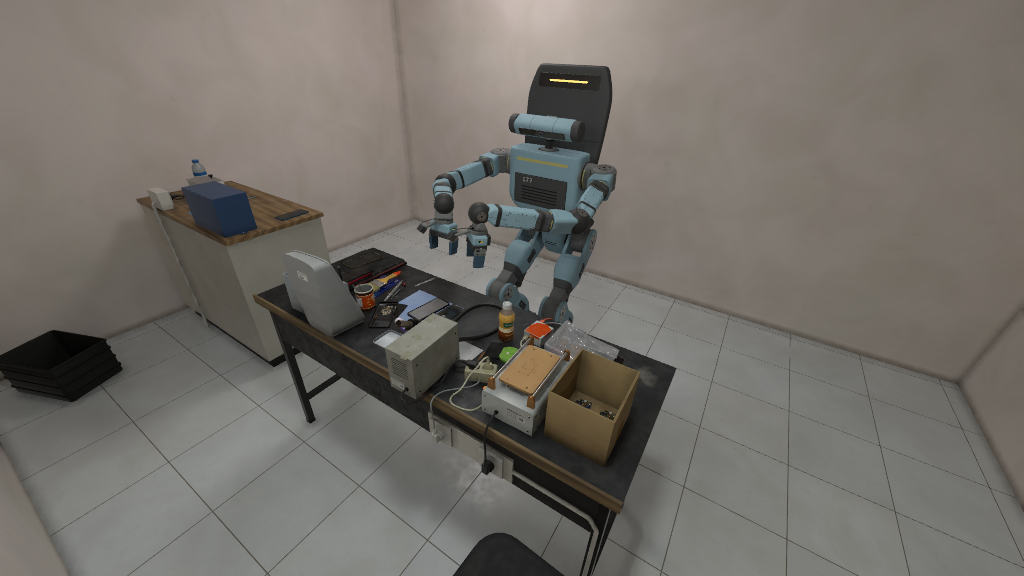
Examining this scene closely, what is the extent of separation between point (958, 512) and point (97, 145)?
15.099ft

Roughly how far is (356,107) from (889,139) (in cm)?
371.7

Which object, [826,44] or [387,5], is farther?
[387,5]

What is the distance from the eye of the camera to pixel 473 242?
4.368ft

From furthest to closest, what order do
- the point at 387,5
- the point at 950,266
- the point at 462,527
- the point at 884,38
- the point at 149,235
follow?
the point at 387,5
the point at 149,235
the point at 950,266
the point at 884,38
the point at 462,527

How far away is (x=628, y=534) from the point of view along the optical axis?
1.539 metres

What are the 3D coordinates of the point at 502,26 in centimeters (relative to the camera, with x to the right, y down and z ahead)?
(-7.3, -199.6, 294.9)

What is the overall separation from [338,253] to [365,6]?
2.075 m

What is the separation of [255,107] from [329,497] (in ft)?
8.664

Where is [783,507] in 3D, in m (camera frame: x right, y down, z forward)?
(1.165, 0.942, 1.657)

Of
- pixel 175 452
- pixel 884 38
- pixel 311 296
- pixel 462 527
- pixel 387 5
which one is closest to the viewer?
pixel 311 296

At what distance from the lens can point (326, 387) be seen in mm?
1959

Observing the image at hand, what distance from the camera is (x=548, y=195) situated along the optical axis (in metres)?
1.886

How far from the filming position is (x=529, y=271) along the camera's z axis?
3416 mm

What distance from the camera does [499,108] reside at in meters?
3.247

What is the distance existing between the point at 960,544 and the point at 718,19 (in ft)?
9.047

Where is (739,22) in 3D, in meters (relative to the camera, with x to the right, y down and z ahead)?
(1.302, -1.520, 2.211)

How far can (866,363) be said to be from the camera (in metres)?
2.501

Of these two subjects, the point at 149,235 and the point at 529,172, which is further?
the point at 149,235

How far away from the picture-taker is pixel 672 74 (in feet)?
8.165

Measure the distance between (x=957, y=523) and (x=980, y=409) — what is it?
90.9 cm

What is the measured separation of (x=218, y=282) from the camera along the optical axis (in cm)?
211.7
